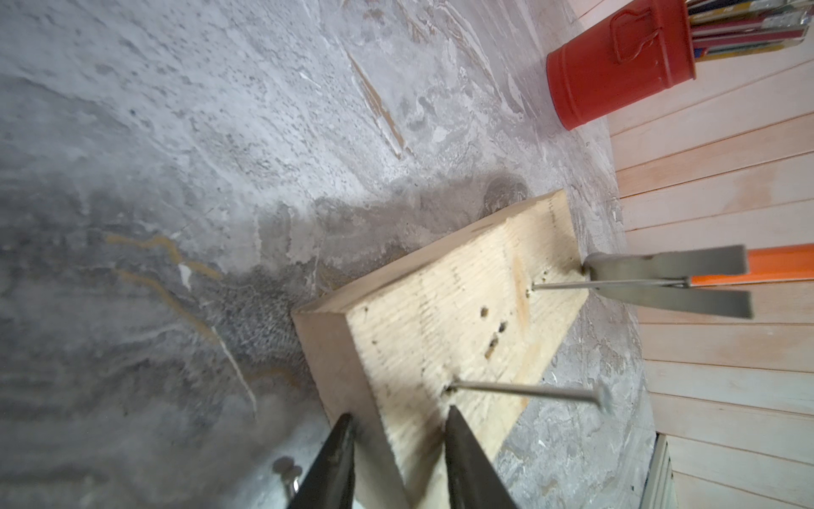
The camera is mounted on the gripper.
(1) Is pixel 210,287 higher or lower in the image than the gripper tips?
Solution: In the image, pixel 210,287 appears higher than the gripper tips.
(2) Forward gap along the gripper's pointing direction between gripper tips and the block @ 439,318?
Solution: 1.8 cm more.
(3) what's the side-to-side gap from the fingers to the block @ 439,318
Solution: That's 1.4 cm to the right.
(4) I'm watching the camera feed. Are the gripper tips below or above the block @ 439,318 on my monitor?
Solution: In the image, the gripper tips are below the block @ 439,318.
